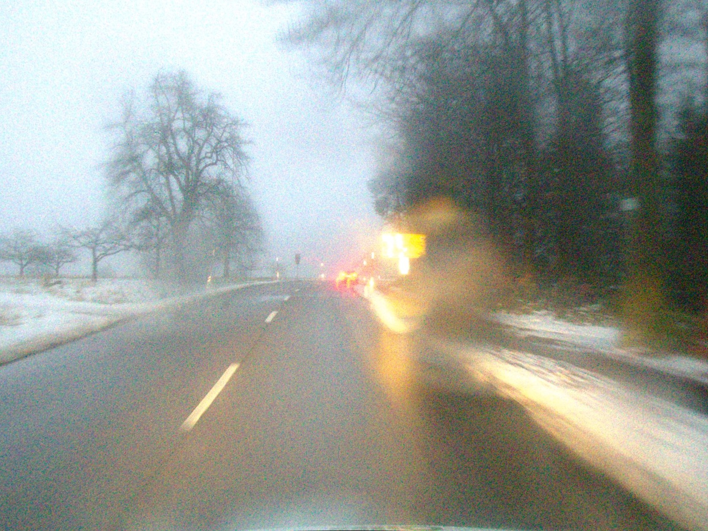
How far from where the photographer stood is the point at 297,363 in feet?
36.1

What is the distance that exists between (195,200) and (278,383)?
42.9 m

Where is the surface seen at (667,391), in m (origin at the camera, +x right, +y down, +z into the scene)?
(3.95, 1.51, 9.04)

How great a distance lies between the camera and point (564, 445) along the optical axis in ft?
20.8

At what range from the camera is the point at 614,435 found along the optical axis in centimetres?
626

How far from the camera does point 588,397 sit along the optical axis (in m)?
7.85

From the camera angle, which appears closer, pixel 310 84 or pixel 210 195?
pixel 310 84

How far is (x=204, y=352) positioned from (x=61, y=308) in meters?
11.0

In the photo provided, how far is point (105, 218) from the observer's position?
34.5 m

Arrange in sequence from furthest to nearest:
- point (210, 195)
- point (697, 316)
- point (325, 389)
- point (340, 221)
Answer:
point (340, 221) > point (210, 195) > point (697, 316) > point (325, 389)

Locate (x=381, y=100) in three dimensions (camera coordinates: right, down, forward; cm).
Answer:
(66, -378, 1711)

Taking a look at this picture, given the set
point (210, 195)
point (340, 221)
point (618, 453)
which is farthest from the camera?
point (340, 221)

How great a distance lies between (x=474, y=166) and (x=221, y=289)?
14.9m

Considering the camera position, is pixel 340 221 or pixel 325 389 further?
pixel 340 221

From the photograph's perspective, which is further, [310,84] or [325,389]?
[310,84]

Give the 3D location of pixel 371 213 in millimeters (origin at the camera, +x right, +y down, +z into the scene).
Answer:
(1336, -3797, 54903)

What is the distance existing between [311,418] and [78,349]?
7089 millimetres

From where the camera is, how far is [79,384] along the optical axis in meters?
9.29

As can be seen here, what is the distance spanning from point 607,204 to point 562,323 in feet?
26.6

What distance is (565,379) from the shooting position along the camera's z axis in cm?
900

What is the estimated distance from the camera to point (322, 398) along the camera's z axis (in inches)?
320

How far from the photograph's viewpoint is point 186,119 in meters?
52.5

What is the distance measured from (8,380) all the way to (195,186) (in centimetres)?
4708
